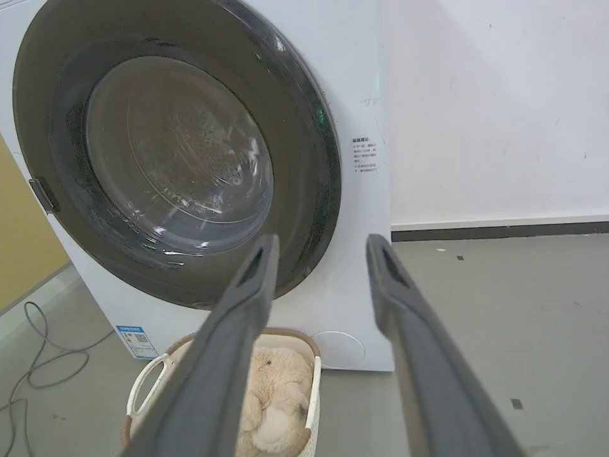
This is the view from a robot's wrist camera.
What depth does the camera see point 230,268 at (mm)?
524

The door located at 178,164 is less than 1000mm from camera, true? Write 1 for yes and 0 for no.
1

How far back from the lens is point 595,292 (mm)?
721

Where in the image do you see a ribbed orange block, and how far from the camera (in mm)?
Ribbed orange block not found

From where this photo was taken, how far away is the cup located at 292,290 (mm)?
No cup in this image

